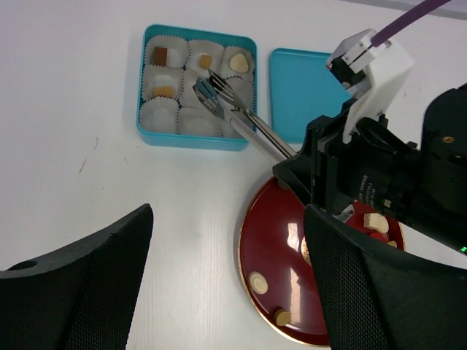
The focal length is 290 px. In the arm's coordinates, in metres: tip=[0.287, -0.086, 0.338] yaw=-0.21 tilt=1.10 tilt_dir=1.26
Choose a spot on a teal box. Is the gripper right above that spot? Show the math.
Teal box: pixel (155, 138)
Where the gripper would land: (191, 229)
Gap right in the picture ≈ -0.060 m
Gap up in the picture ≈ 0.134 m
Picture right, in the arm's axes = (cos(yaw), sin(yaw)) = (cos(-0.21), sin(-0.21)) = (0.978, -0.208)
Picture up, in the arm's axes = (-sin(yaw), cos(yaw)) = (0.208, 0.978)
Move = gap right × picture right + gap up × picture up = -0.060 × (0.978, -0.208) + 0.134 × (0.208, 0.978) = (-0.031, 0.144) m
New position = tip + move = (0.287, -0.086) + (-0.031, 0.144) = (0.256, 0.058) m
Distance to move = √((-0.031)² + 0.144²) = 0.147 m
Lined up (within 0.02 m)? 0.147 ≥ 0.02, so no
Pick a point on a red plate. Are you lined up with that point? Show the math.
Red plate: pixel (271, 243)
Where the gripper would land: (191, 229)
Gap right in the picture ≈ 0.133 m
Gap up in the picture ≈ -0.024 m
Picture right, in the arm's axes = (cos(yaw), sin(yaw)) = (cos(-0.21), sin(-0.21)) = (0.978, -0.208)
Picture up, in the arm's axes = (-sin(yaw), cos(yaw)) = (0.208, 0.978)
Move = gap right × picture right + gap up × picture up = 0.133 × (0.978, -0.208) + (-0.024) × (0.208, 0.978) = (0.125, -0.051) m
New position = tip + move = (0.287, -0.086) + (0.125, -0.051) = (0.412, -0.137) m
Distance to move = √(0.125² + (-0.051)²) = 0.135 m
Lined up (within 0.02 m)? 0.135 ≥ 0.02, so no
